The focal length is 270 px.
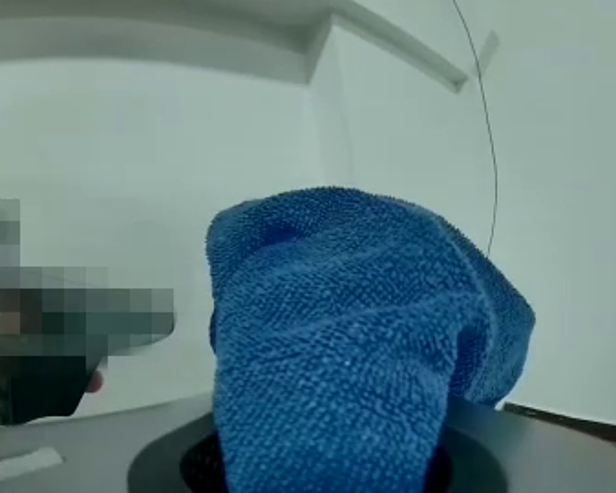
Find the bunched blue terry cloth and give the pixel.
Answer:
(351, 331)

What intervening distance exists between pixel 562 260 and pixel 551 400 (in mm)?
582

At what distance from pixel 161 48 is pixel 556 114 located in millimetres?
1168

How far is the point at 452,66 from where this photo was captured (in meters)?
0.746

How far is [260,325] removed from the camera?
0.206 feet

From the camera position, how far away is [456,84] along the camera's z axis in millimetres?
855

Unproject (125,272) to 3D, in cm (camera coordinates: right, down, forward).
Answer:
(-29.7, 4.2, 40.8)

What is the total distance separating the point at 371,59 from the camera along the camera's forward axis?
582 mm

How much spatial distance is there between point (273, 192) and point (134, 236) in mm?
275

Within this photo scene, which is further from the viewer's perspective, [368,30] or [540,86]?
[540,86]

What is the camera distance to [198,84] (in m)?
0.474

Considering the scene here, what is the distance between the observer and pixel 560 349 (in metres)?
0.764

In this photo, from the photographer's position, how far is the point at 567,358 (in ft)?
2.427

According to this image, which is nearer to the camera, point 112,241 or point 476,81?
point 112,241

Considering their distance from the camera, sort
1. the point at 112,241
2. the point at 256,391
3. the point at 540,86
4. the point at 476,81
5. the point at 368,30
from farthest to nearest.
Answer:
1. the point at 476,81
2. the point at 540,86
3. the point at 368,30
4. the point at 112,241
5. the point at 256,391

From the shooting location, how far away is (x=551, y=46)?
25.15 inches

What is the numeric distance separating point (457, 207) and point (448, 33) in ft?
2.038

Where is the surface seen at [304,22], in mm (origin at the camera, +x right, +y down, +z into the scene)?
(-17, -532, 553)
